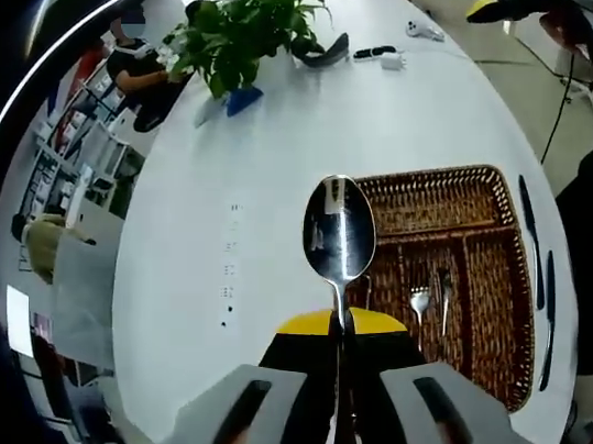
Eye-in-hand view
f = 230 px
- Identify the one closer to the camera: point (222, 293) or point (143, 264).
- point (222, 293)
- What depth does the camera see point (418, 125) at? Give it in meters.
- 0.362 metres
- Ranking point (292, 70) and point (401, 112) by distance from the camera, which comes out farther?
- point (292, 70)
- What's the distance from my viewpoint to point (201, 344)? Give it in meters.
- 0.382 metres
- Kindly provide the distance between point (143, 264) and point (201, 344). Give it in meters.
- 0.318 metres
